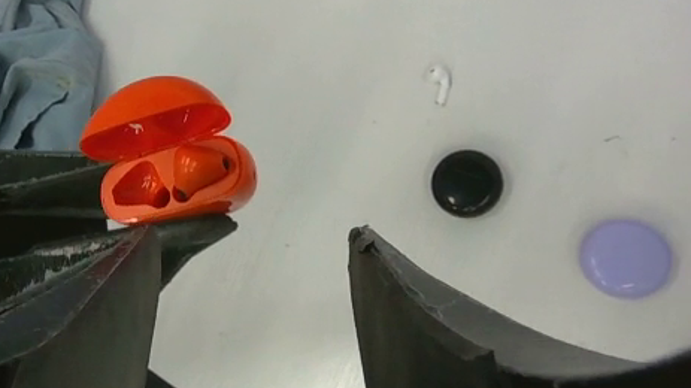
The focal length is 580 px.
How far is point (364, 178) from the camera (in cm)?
46.0
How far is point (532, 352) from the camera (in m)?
0.07
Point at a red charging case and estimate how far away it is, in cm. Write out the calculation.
Location: (176, 170)
Edges: (138, 80), (190, 215)
Size in pixels = sqrt((190 - 138)^2 + (215 - 80)^2) = 145 px
Actual size: about 4.3 cm
Depth = focal length * actual size / size in pixels = 580 * 4.3 / 145 = 17.2 cm
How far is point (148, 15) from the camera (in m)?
0.62
